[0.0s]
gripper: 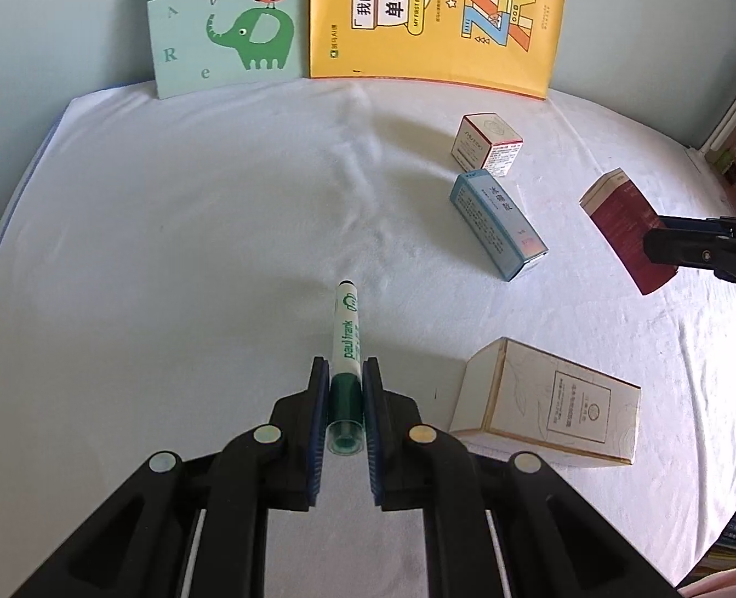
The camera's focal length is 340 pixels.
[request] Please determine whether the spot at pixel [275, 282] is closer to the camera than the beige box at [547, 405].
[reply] Nope.
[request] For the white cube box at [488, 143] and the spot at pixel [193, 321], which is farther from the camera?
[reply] The white cube box at [488, 143].
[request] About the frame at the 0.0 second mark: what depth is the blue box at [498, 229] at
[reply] About 8.6 in.
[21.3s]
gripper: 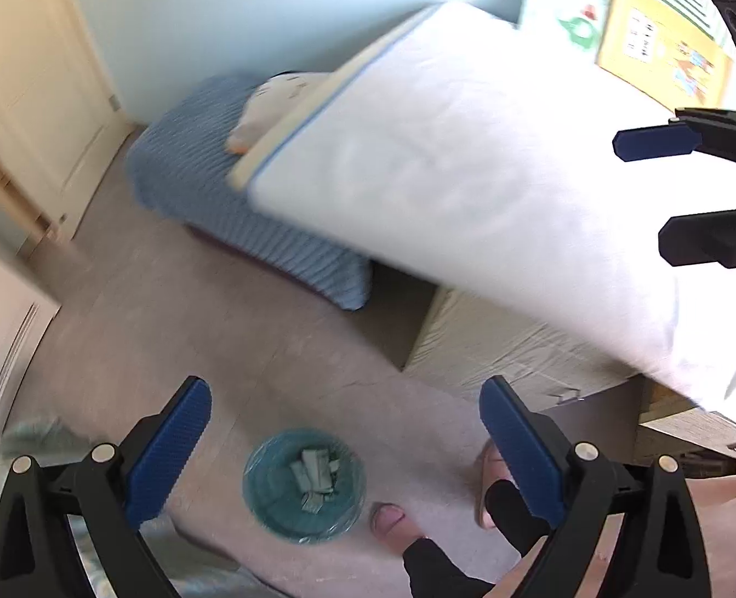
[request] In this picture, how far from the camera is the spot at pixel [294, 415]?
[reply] About 36.4 in.
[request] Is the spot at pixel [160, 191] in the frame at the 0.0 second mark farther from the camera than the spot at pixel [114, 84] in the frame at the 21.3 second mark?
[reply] Nope.
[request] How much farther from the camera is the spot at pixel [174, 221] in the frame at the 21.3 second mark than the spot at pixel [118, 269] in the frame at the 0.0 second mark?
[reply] 39.3 in.
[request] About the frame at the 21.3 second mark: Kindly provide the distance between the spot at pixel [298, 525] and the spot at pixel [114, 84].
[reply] About 80.2 in.
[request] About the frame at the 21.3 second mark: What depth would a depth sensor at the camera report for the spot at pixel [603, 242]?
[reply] About 9.1 in.
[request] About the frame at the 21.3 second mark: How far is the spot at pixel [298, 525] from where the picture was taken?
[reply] About 24.6 in.
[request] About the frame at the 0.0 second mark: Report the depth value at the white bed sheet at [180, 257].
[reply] About 8.3 in.
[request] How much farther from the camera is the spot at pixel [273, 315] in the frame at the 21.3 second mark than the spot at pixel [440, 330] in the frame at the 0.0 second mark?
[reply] 33.6 in.
